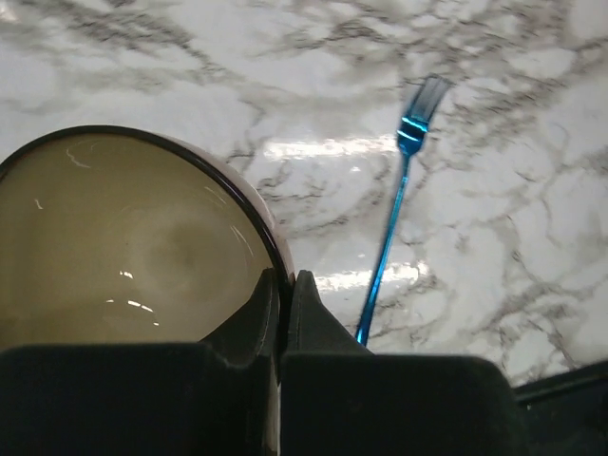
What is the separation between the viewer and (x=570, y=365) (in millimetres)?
363

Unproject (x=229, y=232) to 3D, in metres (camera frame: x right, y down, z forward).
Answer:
(-0.036, 0.000, 0.173)

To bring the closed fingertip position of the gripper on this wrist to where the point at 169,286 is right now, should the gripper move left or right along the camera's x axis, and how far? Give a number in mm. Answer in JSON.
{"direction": "left", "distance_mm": 62}

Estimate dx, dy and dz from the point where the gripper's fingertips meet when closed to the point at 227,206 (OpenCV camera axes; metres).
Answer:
(-0.028, -0.030, 0.014)

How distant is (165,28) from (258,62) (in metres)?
0.060

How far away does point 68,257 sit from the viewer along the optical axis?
16.9 cm

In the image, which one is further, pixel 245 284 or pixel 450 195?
pixel 450 195

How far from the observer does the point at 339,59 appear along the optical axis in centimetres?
26.4

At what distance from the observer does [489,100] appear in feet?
1.007

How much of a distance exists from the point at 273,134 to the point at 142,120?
82 mm

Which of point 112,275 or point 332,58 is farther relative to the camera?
point 332,58

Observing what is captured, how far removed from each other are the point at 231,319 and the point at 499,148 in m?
0.300

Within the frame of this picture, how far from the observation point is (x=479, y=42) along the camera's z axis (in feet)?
0.981

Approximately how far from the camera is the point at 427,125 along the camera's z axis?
28.5 centimetres

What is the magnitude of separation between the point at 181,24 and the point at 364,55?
126 millimetres

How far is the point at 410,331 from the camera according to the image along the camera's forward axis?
0.301 meters

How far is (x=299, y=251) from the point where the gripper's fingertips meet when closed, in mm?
117

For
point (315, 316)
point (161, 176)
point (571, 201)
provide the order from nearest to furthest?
1. point (315, 316)
2. point (161, 176)
3. point (571, 201)

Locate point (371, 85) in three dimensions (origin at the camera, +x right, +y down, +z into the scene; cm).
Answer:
(4.8, -10.8, 27.3)

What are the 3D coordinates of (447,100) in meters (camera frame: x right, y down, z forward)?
(0.113, -0.105, 0.294)

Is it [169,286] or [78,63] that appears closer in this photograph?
[169,286]

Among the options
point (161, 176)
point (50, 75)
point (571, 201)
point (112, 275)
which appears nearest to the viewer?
point (161, 176)

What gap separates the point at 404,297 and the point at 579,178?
21.1 centimetres

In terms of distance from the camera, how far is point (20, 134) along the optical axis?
20.9cm

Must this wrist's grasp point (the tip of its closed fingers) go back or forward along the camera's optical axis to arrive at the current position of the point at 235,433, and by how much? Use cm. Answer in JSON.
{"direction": "back", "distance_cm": 9.4}

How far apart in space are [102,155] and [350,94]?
0.182m

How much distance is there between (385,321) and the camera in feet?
0.962
